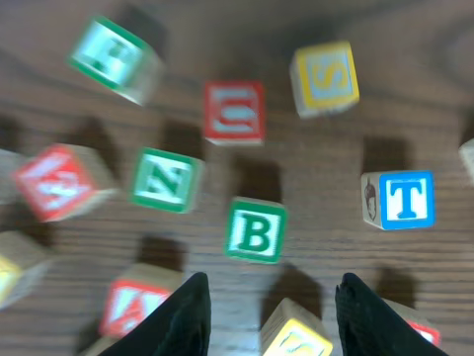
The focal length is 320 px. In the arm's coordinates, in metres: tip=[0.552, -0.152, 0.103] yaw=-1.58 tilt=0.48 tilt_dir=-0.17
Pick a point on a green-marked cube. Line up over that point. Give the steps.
Green-marked cube: at (259, 217)
Spot straight below the gripper: (257, 244)
Gap right in the picture ≈ 0.001 m
Gap up in the picture ≈ 0.014 m
Picture right, in the arm's axes = (cos(yaw), sin(yaw)) = (cos(-1.58), sin(-1.58)) = (-0.009, -1.000)
Picture up, in the arm's axes = (-sin(yaw), cos(yaw)) = (1.000, -0.009)
Move = gap right × picture right + gap up × picture up = 0.001 × (-0.009, -1.000) + 0.014 × (1.000, -0.009) = (0.014, -0.001) m
New position = tip + move = (0.552, -0.152) + (0.014, -0.001) = (0.566, -0.153) m
Length of the move = √(0.014² + (-0.001)²) = 0.014 m
Already lined up (within 0.02 m)? 0.014 < 0.02, so yes
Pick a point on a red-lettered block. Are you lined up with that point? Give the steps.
Red-lettered block: at (234, 98)
Spot straight below the gripper: (257, 244)
Gap right in the picture ≈ -0.012 m
Gap up in the picture ≈ 0.076 m
Picture right, in the arm's axes = (cos(yaw), sin(yaw)) = (cos(-1.58), sin(-1.58)) = (-0.009, -1.000)
Picture up, in the arm's axes = (-sin(yaw), cos(yaw)) = (1.000, -0.009)
Move = gap right × picture right + gap up × picture up = -0.012 × (-0.009, -1.000) + 0.076 × (1.000, -0.009) = (0.076, 0.011) m
New position = tip + move = (0.552, -0.152) + (0.076, 0.011) = (0.628, -0.141) m
Length of the move = √(0.076² + 0.011²) = 0.077 m
Lined up (within 0.02 m)? 0.077 ≥ 0.02, so no
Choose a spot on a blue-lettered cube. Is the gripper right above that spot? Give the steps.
Blue-lettered cube: at (397, 192)
Spot straight below the gripper: (257, 244)
Gap right in the picture ≈ 0.076 m
Gap up in the picture ≈ 0.028 m
Picture right, in the arm's axes = (cos(yaw), sin(yaw)) = (cos(-1.58), sin(-1.58)) = (-0.009, -1.000)
Picture up, in the arm's axes = (-sin(yaw), cos(yaw)) = (1.000, -0.009)
Move = gap right × picture right + gap up × picture up = 0.076 × (-0.009, -1.000) + 0.028 × (1.000, -0.009) = (0.027, -0.076) m
New position = tip + move = (0.552, -0.152) + (0.027, -0.076) = (0.579, -0.228) m
Length of the move = √(0.027² + (-0.076)²) = 0.081 m
Lined up (within 0.02 m)? 0.081 ≥ 0.02, so no
